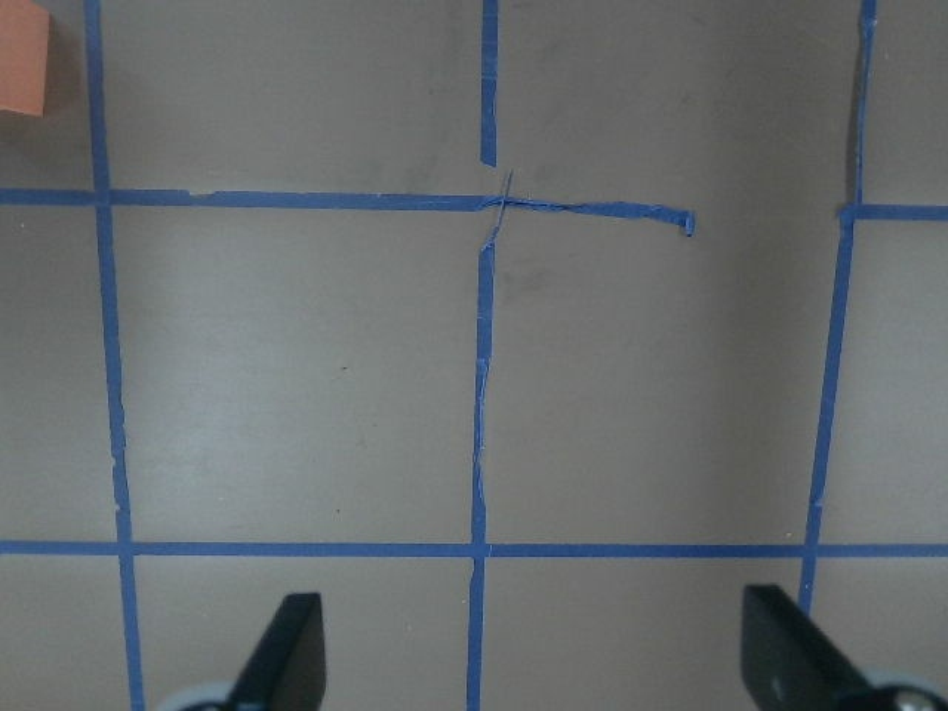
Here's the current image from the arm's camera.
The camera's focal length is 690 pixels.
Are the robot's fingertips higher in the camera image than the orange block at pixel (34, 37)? no
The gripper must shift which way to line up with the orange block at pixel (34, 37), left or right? left
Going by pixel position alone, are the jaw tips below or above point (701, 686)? above
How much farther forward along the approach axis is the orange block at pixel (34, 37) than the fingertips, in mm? 265
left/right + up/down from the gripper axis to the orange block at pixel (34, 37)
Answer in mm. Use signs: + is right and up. (-276, 221)
